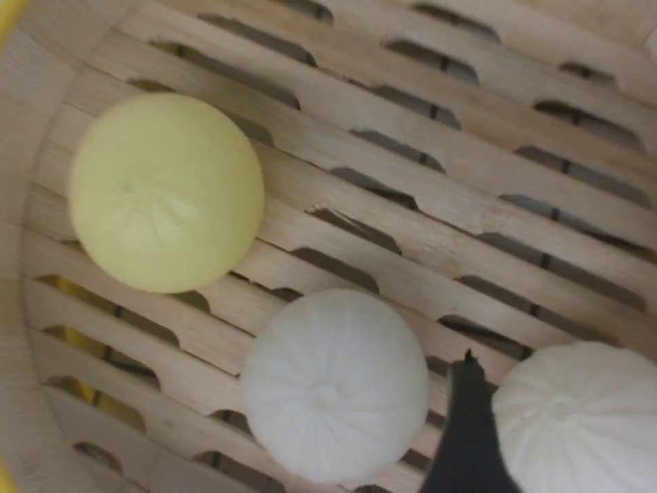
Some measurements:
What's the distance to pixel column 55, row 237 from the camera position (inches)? 8.3in
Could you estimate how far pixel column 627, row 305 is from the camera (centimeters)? 17.8cm
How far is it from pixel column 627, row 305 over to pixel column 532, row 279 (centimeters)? 2.8cm
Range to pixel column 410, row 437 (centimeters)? 16.9cm
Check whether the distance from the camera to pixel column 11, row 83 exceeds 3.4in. yes
